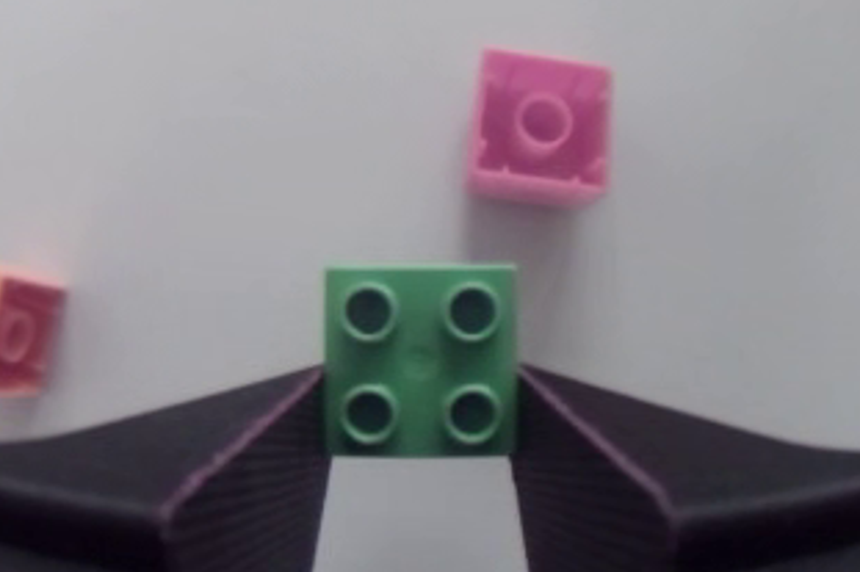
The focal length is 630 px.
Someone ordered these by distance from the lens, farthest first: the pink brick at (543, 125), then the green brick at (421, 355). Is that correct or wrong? Correct
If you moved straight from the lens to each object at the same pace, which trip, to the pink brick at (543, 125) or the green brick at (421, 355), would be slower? The pink brick
